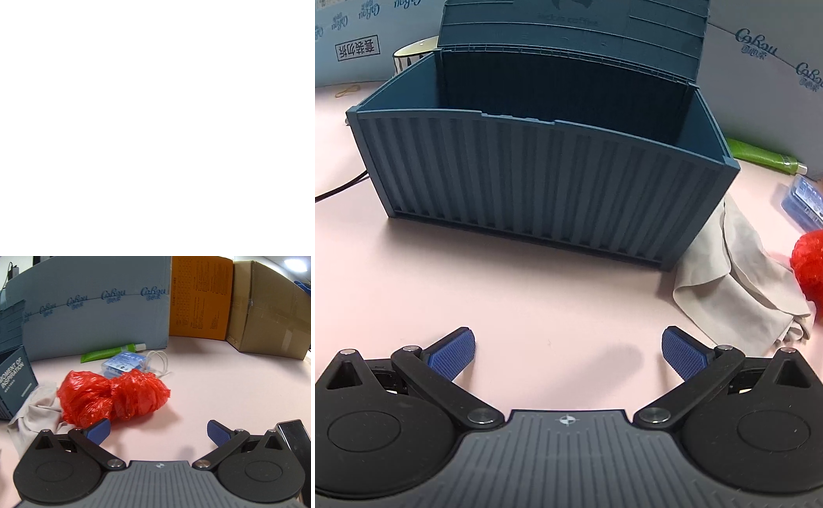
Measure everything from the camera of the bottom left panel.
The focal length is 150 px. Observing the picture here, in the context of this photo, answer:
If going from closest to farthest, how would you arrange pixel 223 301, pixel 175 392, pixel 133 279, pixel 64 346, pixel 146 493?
pixel 146 493, pixel 175 392, pixel 133 279, pixel 64 346, pixel 223 301

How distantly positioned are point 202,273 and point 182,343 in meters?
0.23

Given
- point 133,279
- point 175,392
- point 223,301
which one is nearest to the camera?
point 175,392

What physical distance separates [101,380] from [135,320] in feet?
0.71

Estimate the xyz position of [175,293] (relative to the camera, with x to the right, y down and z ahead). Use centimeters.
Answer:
(6.0, -26.8, 38.8)

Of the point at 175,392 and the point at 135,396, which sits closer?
the point at 135,396

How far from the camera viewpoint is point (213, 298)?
15.09 inches

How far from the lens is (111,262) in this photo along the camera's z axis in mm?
236

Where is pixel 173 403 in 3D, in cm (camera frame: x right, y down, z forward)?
(2.7, 3.2, 21.8)

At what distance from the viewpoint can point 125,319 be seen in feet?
1.04

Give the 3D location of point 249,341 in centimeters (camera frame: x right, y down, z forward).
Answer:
(27.3, -12.2, 36.3)

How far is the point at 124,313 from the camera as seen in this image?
0.31 meters

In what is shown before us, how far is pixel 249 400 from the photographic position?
0.22 metres

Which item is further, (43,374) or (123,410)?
(43,374)

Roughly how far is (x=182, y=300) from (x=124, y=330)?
21.0 centimetres

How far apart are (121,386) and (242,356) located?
0.36 metres

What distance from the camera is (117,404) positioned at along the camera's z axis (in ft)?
0.54

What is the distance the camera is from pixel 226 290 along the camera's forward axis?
36.2 cm

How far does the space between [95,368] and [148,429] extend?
194 mm

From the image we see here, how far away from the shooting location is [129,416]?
0.17 metres

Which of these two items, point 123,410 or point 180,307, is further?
point 180,307

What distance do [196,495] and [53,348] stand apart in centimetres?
43.2

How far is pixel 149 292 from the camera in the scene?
28.6 cm
